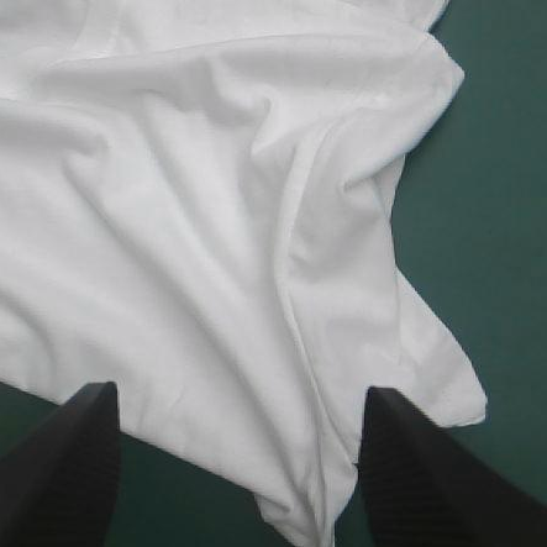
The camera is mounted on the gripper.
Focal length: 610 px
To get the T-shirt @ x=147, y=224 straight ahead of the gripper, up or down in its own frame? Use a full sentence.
To aim directly at the T-shirt @ x=147, y=224, the end effector must shift, in its own frame, down.
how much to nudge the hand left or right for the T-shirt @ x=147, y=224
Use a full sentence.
The left/right displacement of the T-shirt @ x=147, y=224 relative to the tool tip is 0.048 metres left.
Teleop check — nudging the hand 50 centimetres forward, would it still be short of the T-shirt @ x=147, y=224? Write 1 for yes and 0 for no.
0
